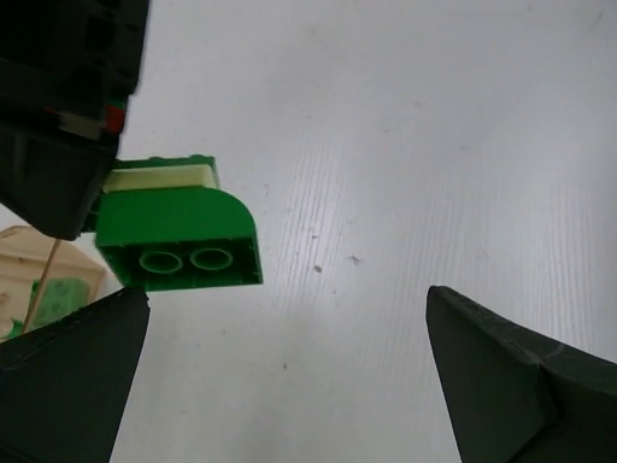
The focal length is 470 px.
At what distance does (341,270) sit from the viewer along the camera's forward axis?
1.090ft

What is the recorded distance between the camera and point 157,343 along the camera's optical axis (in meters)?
0.326

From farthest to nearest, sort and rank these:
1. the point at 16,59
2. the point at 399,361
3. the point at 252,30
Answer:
the point at 252,30 > the point at 399,361 > the point at 16,59

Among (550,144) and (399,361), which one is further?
(550,144)

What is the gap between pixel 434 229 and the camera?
0.337 metres

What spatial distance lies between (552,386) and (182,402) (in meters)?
0.278

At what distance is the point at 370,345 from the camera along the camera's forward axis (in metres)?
0.309

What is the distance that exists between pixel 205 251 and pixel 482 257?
0.759ft

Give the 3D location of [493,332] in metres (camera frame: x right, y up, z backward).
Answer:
(0.040, -0.022, -0.102)

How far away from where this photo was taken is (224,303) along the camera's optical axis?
33.2 cm

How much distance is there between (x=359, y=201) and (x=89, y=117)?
0.257 meters

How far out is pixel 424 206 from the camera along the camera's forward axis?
1.129 feet

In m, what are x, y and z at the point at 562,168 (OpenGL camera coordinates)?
(0.184, 0.046, -0.345)

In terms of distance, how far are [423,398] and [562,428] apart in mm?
236

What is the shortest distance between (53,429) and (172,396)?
22.9cm

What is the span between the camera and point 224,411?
0.303 metres

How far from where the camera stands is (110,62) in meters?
0.114

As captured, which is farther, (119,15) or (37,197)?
(37,197)

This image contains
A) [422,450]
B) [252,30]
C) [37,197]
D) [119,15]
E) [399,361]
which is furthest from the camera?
[252,30]

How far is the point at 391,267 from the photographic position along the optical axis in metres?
0.329

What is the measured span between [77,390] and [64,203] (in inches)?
3.14

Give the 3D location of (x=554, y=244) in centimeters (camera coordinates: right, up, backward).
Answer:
(16.9, -0.9, -32.3)

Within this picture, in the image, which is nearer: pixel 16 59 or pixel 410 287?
pixel 16 59
